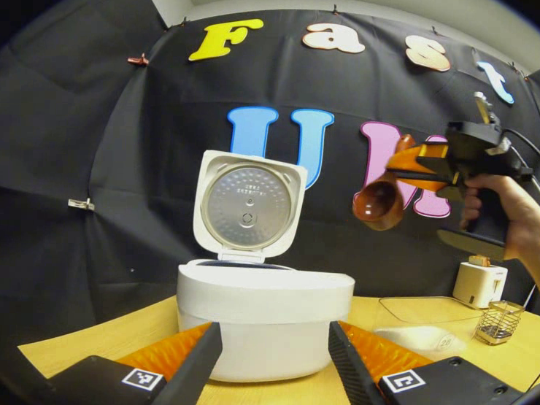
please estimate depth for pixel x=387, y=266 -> About 0.681 metres from the camera.
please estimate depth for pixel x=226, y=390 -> About 0.202 metres from the camera.
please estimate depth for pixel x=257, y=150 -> About 0.685 metres from the camera.
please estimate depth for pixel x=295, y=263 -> About 0.715 metres from the camera.
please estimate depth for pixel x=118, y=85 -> About 0.661 metres from the camera.
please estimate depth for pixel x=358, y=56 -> About 0.653 metres from the camera.
